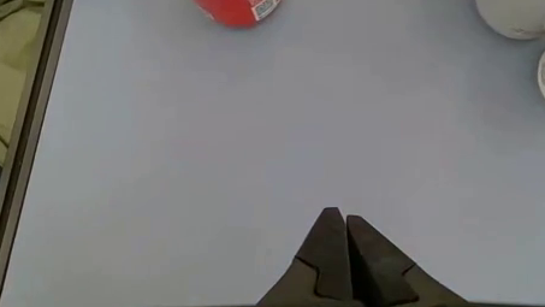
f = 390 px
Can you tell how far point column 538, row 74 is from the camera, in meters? ~0.247 m
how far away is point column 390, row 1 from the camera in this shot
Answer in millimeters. ~265 mm
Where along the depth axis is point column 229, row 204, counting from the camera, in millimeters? ~268 mm
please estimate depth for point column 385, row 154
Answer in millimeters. ~258 mm
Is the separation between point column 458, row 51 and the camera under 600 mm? Yes
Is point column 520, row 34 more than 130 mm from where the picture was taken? Yes
